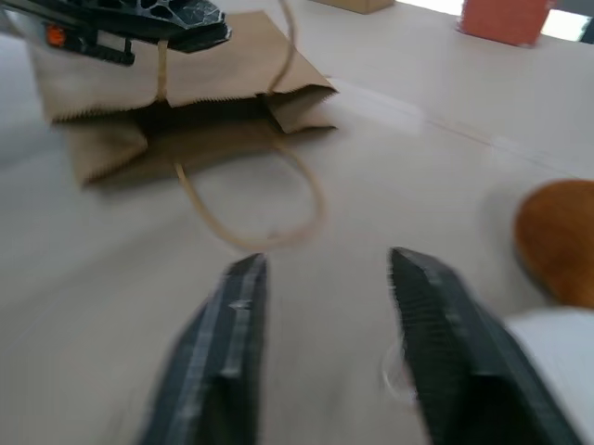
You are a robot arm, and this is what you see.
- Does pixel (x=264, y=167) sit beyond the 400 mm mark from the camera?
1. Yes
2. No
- 2
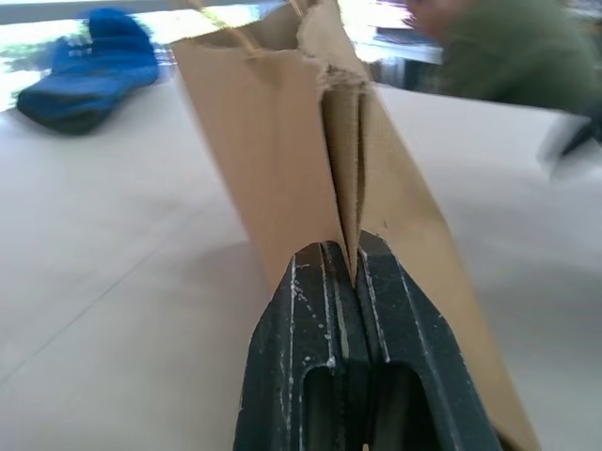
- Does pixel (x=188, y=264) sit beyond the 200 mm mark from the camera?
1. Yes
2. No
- 1
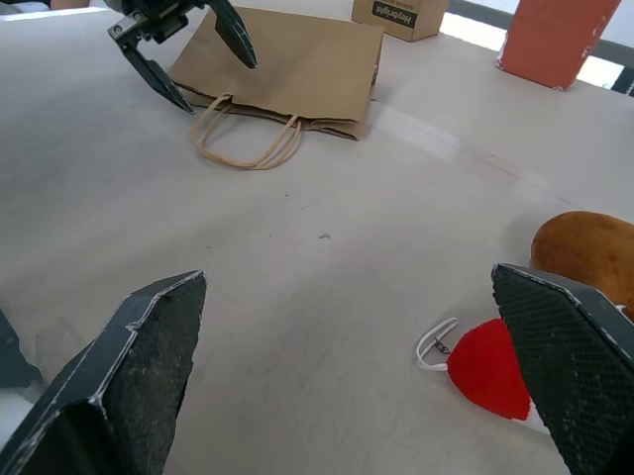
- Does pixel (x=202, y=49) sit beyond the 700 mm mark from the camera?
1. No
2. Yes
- 1
